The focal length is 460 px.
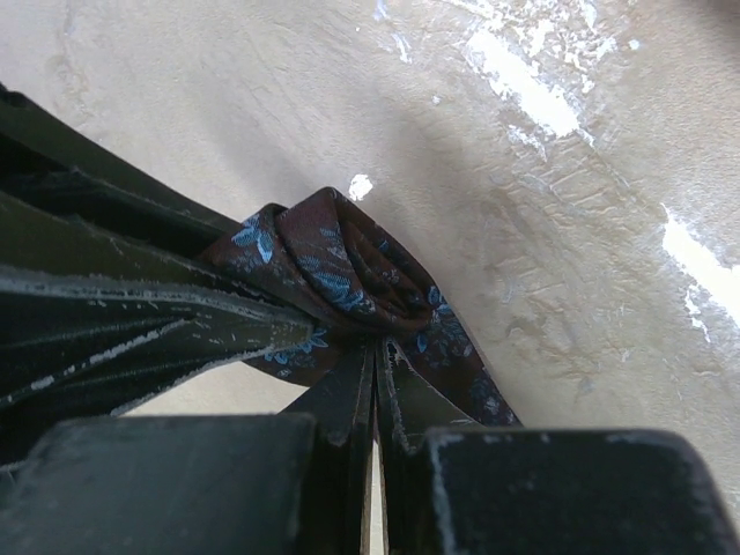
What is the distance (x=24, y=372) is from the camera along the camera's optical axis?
8.6 centimetres

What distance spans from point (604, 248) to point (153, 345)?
133mm

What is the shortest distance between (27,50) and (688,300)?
35.0 centimetres

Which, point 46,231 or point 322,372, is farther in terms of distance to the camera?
point 322,372

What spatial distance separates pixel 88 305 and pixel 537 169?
132 millimetres

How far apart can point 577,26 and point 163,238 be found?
136 millimetres

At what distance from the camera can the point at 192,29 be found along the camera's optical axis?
20.5cm

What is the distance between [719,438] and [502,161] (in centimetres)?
11.0

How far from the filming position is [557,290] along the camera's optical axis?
0.152 metres

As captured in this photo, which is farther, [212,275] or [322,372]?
[322,372]

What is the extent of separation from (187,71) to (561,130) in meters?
0.168

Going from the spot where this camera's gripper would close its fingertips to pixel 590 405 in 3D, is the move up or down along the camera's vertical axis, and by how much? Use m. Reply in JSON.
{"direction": "down", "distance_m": 0.023}

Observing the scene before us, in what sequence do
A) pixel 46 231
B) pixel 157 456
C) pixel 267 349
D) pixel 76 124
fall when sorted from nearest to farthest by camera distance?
pixel 157 456
pixel 46 231
pixel 267 349
pixel 76 124

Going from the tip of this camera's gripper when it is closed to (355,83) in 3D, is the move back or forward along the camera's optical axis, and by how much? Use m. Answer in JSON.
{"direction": "forward", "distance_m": 0.025}

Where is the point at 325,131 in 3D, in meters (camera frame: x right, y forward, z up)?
(-0.022, 0.182, 0.062)

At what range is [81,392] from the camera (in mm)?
105

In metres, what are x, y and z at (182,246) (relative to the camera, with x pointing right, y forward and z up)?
(-0.047, 0.108, 0.009)

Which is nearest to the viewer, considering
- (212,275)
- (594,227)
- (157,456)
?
(157,456)

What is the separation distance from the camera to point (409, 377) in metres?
0.103

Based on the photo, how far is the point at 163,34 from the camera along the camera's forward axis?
213 millimetres

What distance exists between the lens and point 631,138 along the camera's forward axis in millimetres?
137

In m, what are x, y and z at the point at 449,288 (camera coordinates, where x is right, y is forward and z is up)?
(0.026, 0.169, -0.001)

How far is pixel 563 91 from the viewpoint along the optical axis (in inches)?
5.67

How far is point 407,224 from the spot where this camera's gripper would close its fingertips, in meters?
0.048

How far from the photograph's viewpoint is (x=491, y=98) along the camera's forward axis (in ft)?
0.504

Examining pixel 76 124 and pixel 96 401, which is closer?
pixel 96 401

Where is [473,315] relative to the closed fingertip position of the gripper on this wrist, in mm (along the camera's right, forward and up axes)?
(36, 17, 7)
